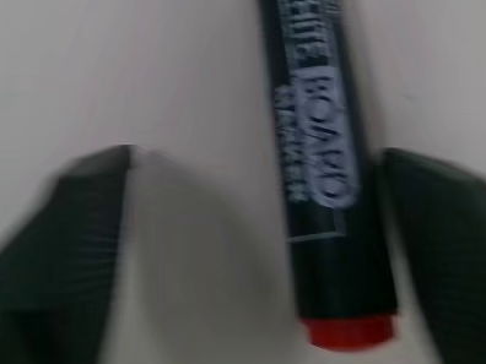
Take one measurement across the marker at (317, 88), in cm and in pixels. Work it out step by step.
Physical size ≈ 1.7 cm
Endpoints: (270, 94), (356, 84)
Apparent size = sqrt((356 - 270)^2 + (94 - 84)^2) = 87 px
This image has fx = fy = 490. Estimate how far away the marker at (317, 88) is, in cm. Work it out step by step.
Distance = focal length * physical size / apparent size = 490 * 1.7 / 87 = 9.6 cm
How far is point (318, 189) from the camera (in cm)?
8.7
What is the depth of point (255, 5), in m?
0.111
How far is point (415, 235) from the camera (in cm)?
8.3
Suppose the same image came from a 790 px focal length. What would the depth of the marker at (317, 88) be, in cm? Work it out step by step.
Distance = focal length * physical size / apparent size = 790 * 1.7 / 87 = 15.4 cm
